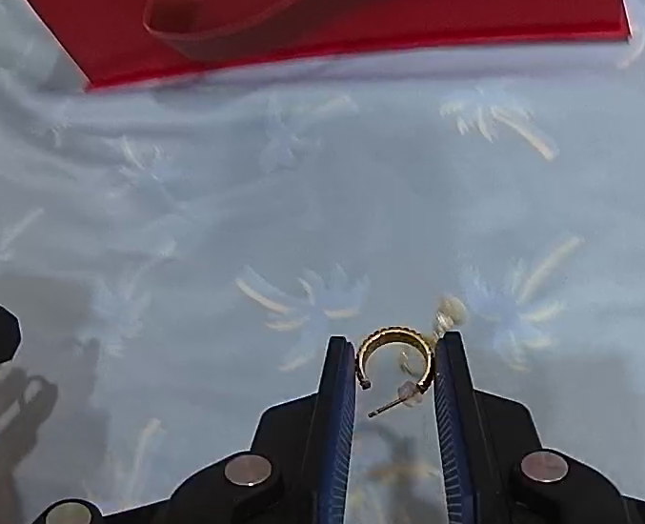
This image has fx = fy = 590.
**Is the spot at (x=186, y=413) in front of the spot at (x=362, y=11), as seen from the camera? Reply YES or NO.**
YES

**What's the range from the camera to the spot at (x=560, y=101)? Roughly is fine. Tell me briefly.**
23 centimetres or so.

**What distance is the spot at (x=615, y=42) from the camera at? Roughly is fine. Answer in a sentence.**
I'd say 24 centimetres.

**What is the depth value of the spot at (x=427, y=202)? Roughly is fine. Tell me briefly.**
Approximately 23 centimetres.

